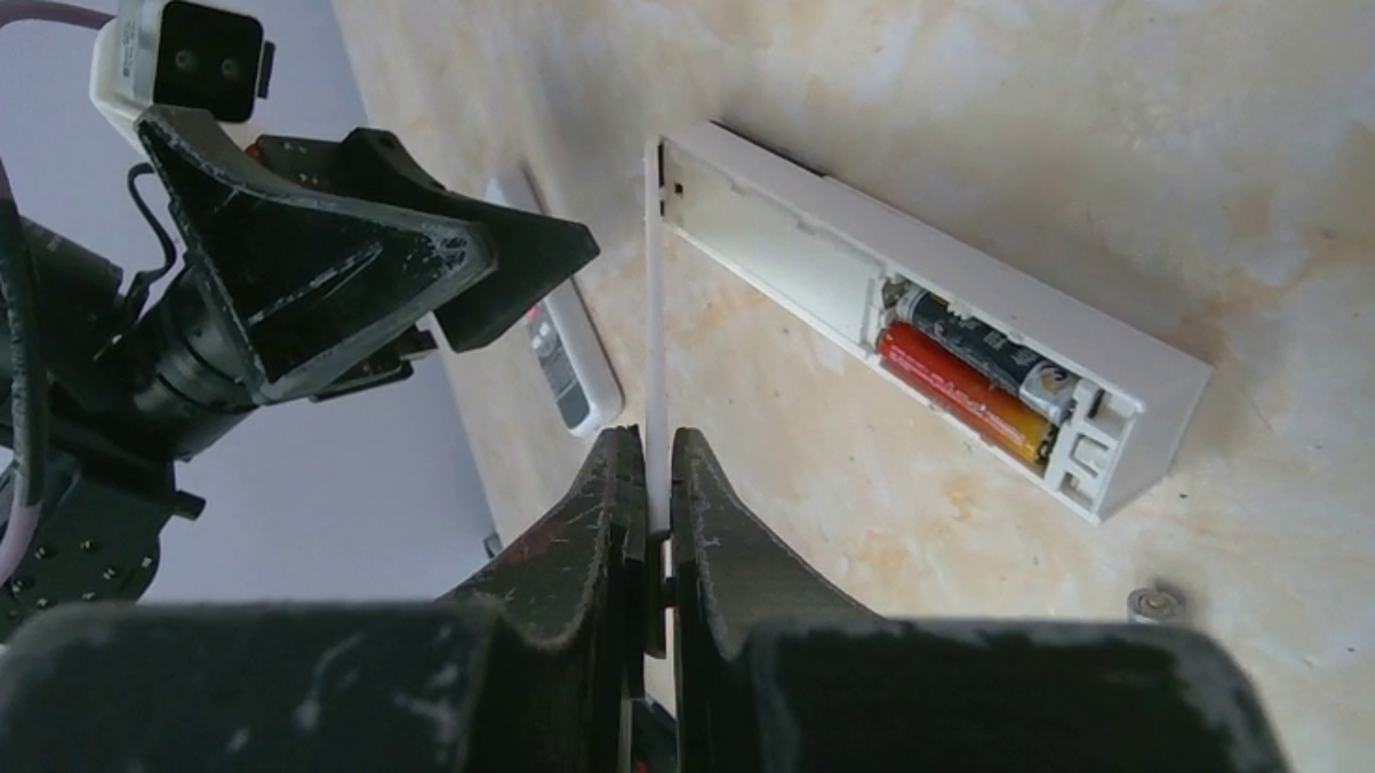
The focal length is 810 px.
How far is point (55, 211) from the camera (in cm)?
62.3
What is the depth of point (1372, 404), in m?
0.123
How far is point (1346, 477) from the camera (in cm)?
12.9
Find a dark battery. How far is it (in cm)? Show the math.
Position in the image: (1013, 366)
Endpoints: (905, 293), (1072, 405)
Apparent span = √((1072 − 905)² + (405 − 293)²) = 201 px
True span ≈ 4.0 cm
Distance from the camera = focal length × true span ÷ apparent span = 810 × 4.0 ÷ 201 = 16.1 cm
